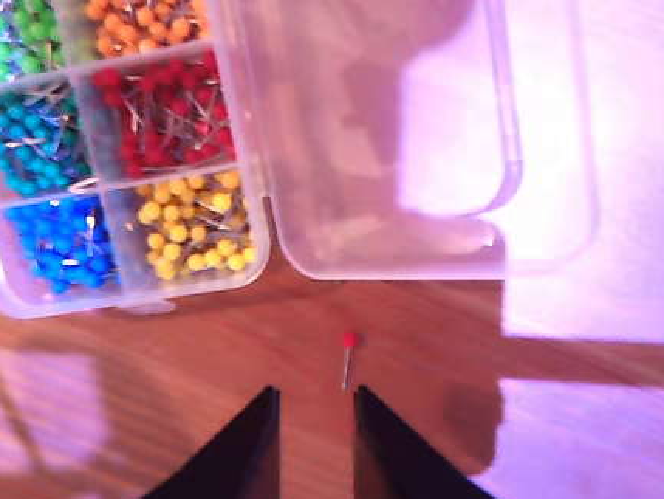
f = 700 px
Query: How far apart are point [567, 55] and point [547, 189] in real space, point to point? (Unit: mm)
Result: About 28 mm
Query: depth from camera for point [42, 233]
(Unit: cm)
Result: About 16.1 cm
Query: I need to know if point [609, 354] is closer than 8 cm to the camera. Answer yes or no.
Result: No
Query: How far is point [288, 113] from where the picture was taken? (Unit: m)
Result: About 0.155 m
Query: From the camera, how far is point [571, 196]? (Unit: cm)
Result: About 15.6 cm
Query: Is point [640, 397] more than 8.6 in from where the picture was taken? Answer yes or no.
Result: No
